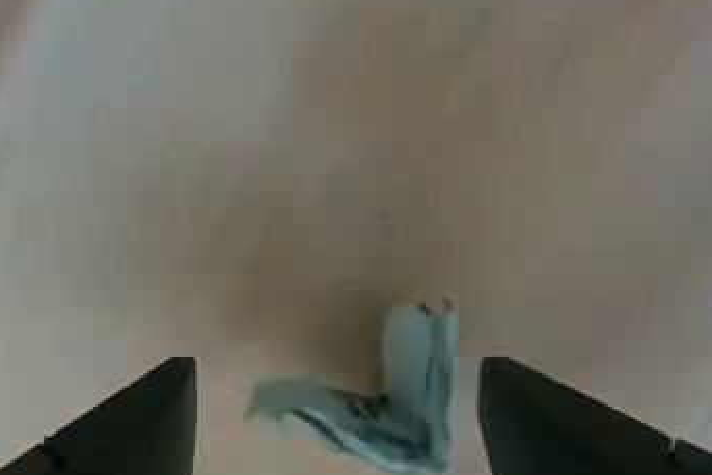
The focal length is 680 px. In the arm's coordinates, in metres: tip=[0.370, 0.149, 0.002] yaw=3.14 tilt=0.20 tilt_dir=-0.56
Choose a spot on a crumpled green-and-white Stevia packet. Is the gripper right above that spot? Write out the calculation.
Crumpled green-and-white Stevia packet: at (372, 409)
Spot straight below the gripper: (351, 393)
Offset right in the image ≈ 0.003 m
Offset up in the image ≈ -0.003 m
Image right, in the arm's axes = (cos(yaw), sin(yaw)) = (cos(3.14), sin(3.14)) = (-1.000, 0.002)
Image up, in the arm's axes = (-sin(yaw), cos(yaw)) = (-0.002, -1.000)
Move = offset right · image right + offset up · image up = 0.003 · (-1.000, 0.002) + (-0.003) · (-0.002, -1.000) = (-0.003, 0.003) m
Goal = tip + move = (0.370, 0.149) + (-0.003, 0.003) = (0.367, 0.152) m
Length of the move = √((-0.003)² + 0.003²) = 0.004 m
Lined up (within 0.02 m)? 0.004 < 0.02, so yes
